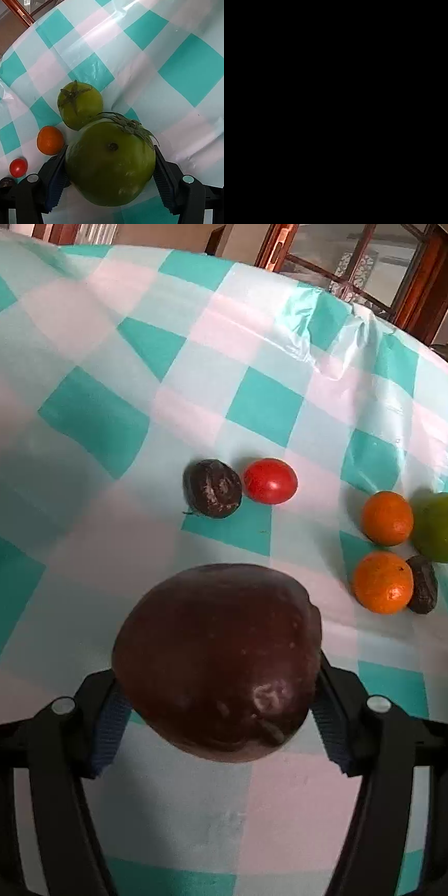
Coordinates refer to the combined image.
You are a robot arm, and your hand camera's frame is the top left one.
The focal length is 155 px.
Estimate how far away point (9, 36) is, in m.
2.652
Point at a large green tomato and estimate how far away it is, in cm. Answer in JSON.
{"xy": [110, 164], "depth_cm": 7.7}
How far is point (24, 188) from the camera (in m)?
0.063
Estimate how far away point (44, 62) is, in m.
0.230
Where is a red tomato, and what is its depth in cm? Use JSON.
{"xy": [17, 167], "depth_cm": 22.3}
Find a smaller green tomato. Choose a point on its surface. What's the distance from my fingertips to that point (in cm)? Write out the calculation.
Where the fingertips would meet: pixel (111, 152), depth ≈ 12.9 cm
Smaller green tomato: pixel (80, 103), depth ≈ 17.8 cm
Ahead = object depth − fingertip depth = 17.8 − 12.9 = 4.9 cm
Right of the fingertips ≈ -3.5 cm
Down from the fingertips ≈ -4.4 cm
Straight-line distance = √(ahead² + right² + down²) = √(4.9² + (-3.5)² + (-4.4)²) = 7.5 cm
